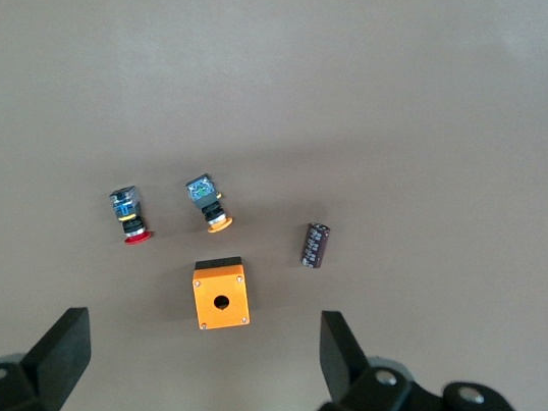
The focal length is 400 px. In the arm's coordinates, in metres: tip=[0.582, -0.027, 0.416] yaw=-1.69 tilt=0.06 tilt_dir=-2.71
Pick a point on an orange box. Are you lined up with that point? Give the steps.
Orange box: pixel (219, 277)
Going straight down, the gripper lands at: (215, 171)
Offset right in the picture ≈ 0.003 m
Offset up in the picture ≈ -0.141 m
Picture right, in the arm's axes = (cos(yaw), sin(yaw)) = (cos(-1.69), sin(-1.69)) = (-0.119, -0.993)
Picture up, in the arm's axes = (-sin(yaw), cos(yaw)) = (0.993, -0.119)
Move = offset right · picture right + offset up · picture up = 0.003 · (-0.119, -0.993) + (-0.141) · (0.993, -0.119) = (-0.140, 0.014) m
Target = tip + move = (0.582, -0.027) + (-0.140, 0.014) = (0.442, -0.013) m
Distance to move = √((-0.140)² + 0.014²) = 0.141 m
Lined up (within 0.02 m)? 0.141 ≥ 0.02, so no
